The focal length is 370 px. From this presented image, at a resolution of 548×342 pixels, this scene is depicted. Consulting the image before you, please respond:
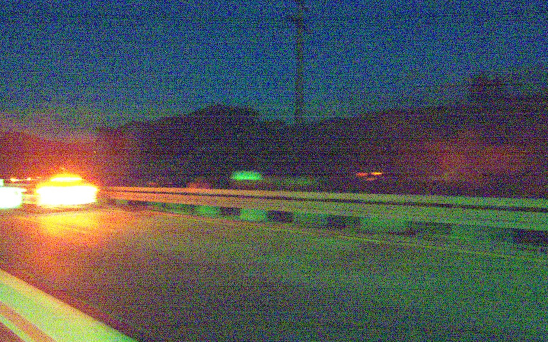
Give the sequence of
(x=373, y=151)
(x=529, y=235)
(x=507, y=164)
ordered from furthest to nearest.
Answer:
(x=373, y=151), (x=507, y=164), (x=529, y=235)

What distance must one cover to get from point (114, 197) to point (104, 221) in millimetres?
5347

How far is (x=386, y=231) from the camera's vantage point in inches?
332

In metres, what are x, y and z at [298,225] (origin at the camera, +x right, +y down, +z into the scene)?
(0.61, 1.35, 9.46)

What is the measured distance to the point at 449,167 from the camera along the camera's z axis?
6297 cm

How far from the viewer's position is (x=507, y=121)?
6969 centimetres

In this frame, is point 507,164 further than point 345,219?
Yes

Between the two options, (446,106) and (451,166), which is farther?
(446,106)

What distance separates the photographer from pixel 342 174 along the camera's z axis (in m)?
74.4

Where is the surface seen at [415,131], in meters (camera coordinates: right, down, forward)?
(29.35, -7.97, 79.20)

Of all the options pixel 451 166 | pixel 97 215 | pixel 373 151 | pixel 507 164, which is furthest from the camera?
pixel 373 151

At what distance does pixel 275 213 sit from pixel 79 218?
21.1 ft

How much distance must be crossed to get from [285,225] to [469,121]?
75872mm

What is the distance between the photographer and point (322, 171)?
78.6 meters

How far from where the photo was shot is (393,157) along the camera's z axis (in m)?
75.1

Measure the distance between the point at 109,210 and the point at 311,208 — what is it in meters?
8.81

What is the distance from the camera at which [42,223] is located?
10585mm

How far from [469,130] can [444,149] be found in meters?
6.69

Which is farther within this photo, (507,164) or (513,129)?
(513,129)

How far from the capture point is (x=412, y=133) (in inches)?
3111

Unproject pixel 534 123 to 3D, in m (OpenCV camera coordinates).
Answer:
(44.47, -7.82, 66.07)

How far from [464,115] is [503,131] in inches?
414

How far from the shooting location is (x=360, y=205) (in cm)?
870
